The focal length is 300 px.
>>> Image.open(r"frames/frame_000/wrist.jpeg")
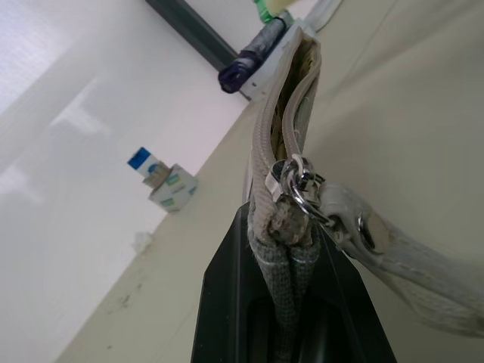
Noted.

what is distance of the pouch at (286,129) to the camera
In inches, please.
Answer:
3.5 inches
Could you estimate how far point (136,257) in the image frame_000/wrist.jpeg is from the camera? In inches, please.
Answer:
24.1 inches
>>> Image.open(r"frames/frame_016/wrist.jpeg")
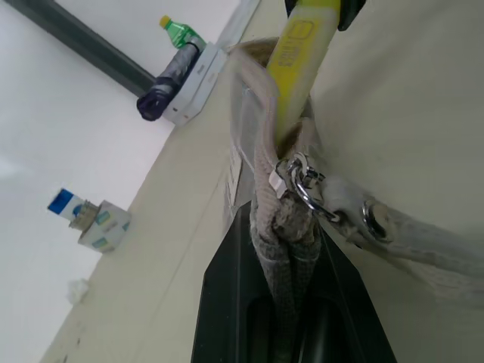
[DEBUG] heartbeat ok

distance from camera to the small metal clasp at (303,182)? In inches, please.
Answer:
2.4 inches
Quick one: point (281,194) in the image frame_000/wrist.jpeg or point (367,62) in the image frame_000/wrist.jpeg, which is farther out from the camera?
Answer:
point (367,62) in the image frame_000/wrist.jpeg
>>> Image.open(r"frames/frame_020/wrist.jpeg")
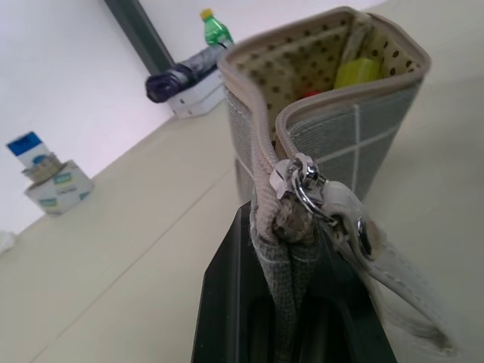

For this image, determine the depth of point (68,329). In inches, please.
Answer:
9.2 inches
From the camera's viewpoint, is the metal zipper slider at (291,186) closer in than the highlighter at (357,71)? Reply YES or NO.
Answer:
YES
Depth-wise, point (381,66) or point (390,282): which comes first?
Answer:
point (390,282)
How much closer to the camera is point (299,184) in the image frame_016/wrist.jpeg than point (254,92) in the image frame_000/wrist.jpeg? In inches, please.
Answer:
22.0 inches
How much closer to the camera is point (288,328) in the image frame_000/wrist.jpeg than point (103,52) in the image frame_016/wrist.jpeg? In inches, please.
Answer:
31.6 inches
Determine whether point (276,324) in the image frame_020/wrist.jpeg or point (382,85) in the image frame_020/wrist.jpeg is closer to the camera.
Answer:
point (276,324) in the image frame_020/wrist.jpeg
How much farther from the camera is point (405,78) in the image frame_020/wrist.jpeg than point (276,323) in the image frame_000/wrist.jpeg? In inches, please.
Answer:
2.8 inches
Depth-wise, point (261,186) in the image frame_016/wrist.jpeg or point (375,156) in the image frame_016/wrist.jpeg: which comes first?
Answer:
point (261,186) in the image frame_016/wrist.jpeg
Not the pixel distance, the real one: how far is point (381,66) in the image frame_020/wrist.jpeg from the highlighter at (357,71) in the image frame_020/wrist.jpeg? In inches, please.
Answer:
0.5 inches
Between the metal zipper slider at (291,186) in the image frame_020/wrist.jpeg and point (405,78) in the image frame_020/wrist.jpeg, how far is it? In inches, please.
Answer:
4.3 inches
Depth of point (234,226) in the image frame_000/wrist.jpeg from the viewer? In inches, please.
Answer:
3.1 inches
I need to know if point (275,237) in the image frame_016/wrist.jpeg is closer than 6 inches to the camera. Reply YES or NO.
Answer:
YES
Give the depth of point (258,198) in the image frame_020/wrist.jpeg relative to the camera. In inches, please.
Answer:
2.6 inches
